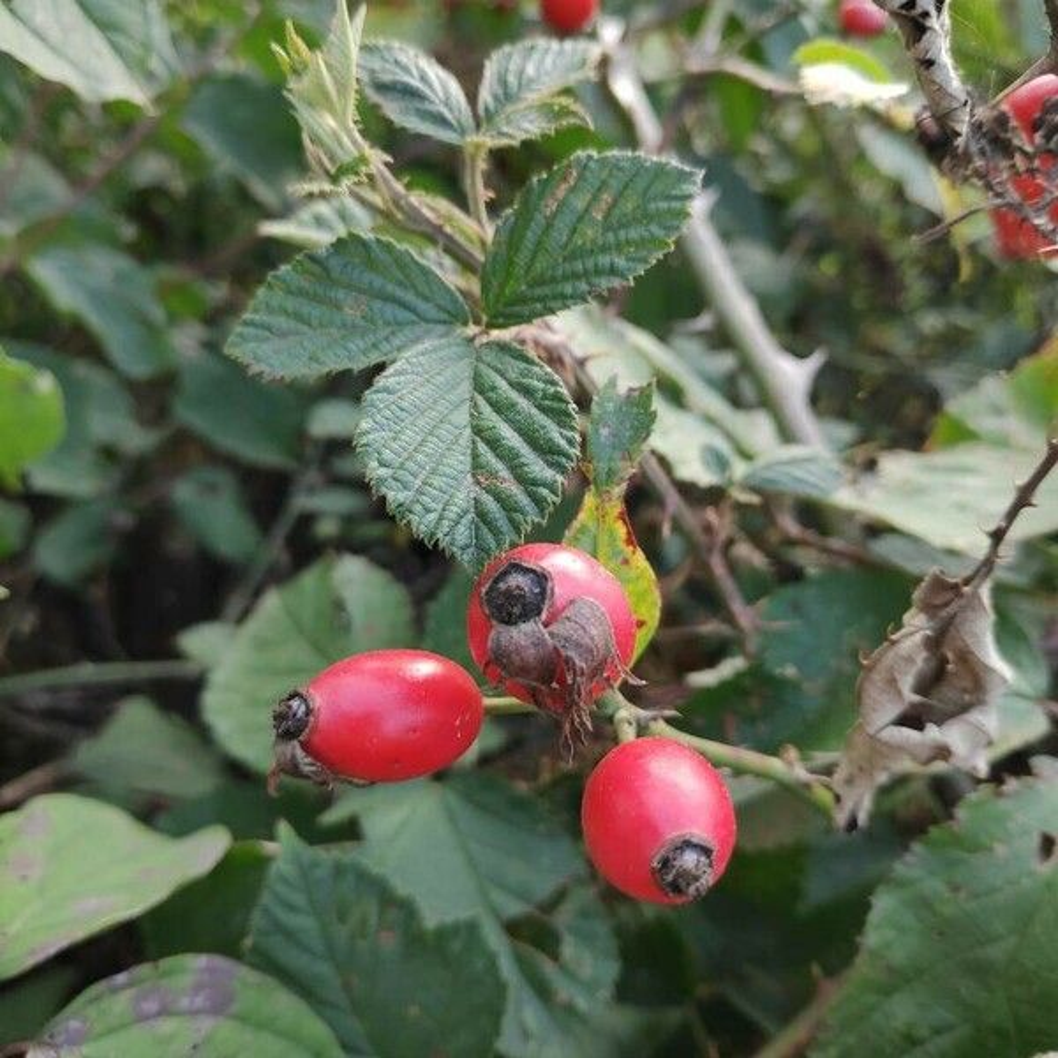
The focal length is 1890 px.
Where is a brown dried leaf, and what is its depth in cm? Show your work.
Pixel: (924, 693)
Opposite edges: (850, 827), (986, 577)
Size in the image = √((986 − 850)² + (827 − 577)²) = 285 px
Physical size ≈ 2.5 cm
Distance from the camera = focal length × physical size ÷ size in the image = 1890 × 2.5 ÷ 285 = 16.6 cm
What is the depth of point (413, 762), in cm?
15.5
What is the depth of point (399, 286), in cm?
16.7
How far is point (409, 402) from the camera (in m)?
0.158
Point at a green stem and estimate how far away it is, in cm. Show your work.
Pixel: (720, 752)
Opposite edges: (598, 702), (833, 797)
Size in the image = √((833 − 598)² + (797 − 702)²) = 253 px
Physical size ≈ 2.3 cm
Distance from the camera = focal length × physical size ÷ size in the image = 1890 × 2.3 ÷ 253 = 17.2 cm
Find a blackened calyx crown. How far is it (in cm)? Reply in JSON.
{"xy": [517, 593], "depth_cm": 14.5}
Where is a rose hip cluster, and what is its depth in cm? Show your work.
Pixel: (549, 670)
Opposite edges: (344, 660), (729, 797)
Size in the image = √((729 − 344)² + (797 − 660)²) = 409 px
Physical size ≈ 3.3 cm
Distance from the camera = focal length × physical size ÷ size in the image = 1890 × 3.3 ÷ 409 = 15.2 cm
